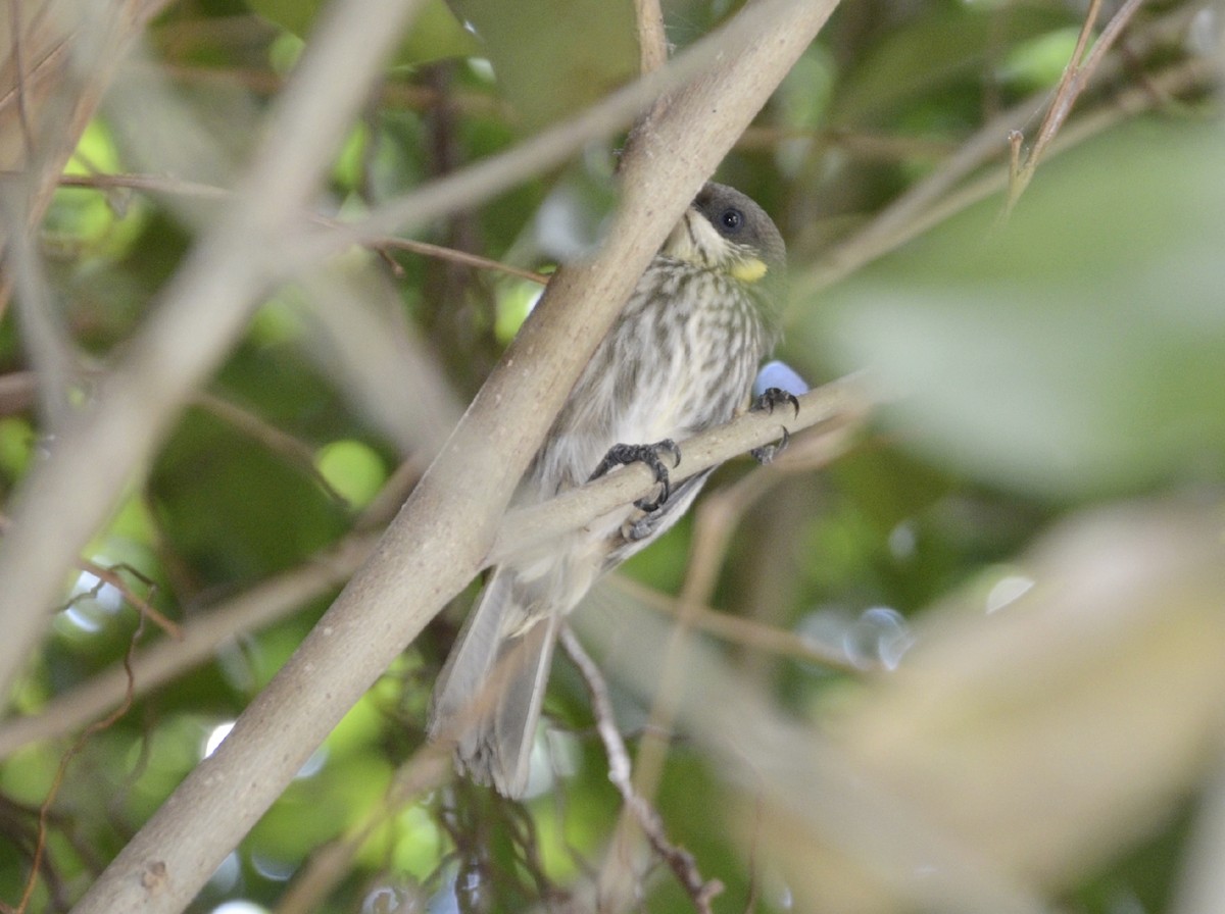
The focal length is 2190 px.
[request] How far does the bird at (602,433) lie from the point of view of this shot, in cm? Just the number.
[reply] 53.3
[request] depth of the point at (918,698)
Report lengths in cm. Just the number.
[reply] 24.2
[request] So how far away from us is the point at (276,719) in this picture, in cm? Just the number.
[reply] 33.5
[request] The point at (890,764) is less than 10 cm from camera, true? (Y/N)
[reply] N
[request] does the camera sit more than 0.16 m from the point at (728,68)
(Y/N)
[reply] Y
